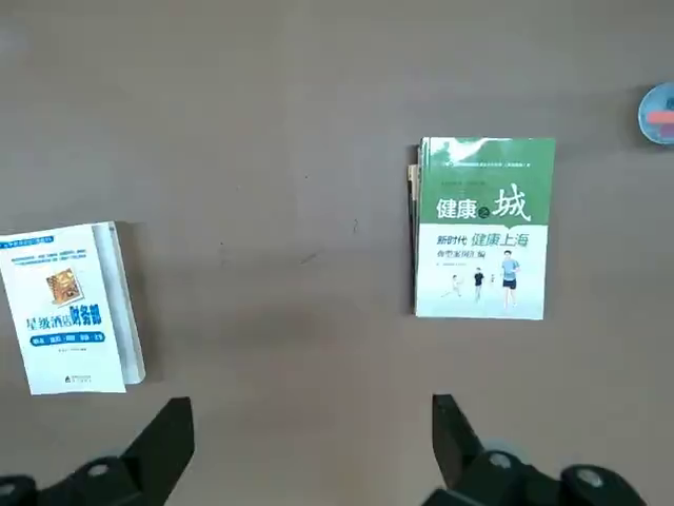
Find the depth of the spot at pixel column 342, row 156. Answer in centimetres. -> ~57.2 cm.
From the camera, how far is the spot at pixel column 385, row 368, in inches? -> ~23.9 in.
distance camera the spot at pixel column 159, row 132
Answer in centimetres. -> ~57.2 cm.
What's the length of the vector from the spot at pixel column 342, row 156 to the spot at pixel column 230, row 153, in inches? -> ~6.3 in.
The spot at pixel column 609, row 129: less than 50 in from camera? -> Yes.
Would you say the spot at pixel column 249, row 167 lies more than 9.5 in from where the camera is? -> Yes.
